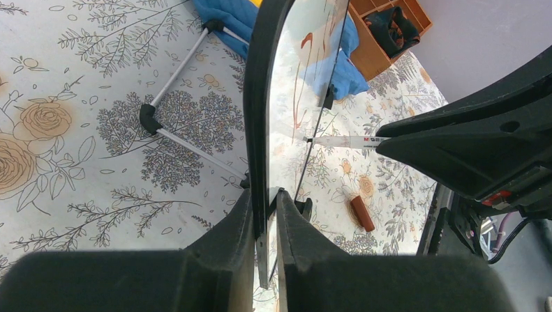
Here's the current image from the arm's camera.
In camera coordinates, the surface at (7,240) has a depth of six inches.
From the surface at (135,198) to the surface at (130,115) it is three inches.
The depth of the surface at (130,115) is nine inches.
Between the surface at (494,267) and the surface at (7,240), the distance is twenty-five inches.
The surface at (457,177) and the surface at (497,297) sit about eight inches from each other.
